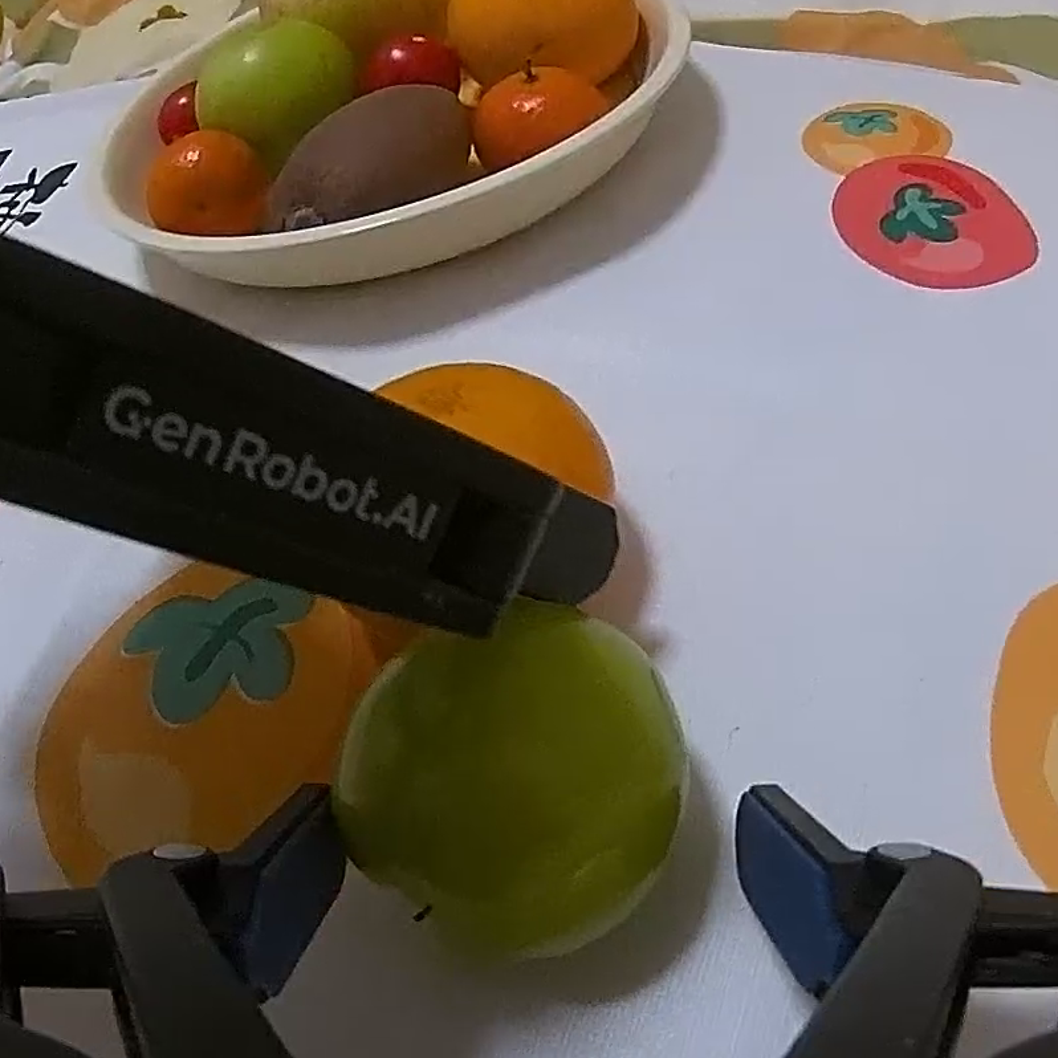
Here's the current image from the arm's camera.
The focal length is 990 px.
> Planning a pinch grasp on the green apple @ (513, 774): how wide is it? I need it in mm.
45 mm
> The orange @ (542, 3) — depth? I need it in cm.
26.7 cm
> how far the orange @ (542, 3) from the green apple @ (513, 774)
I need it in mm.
248 mm
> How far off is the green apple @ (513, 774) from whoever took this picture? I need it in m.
0.117 m
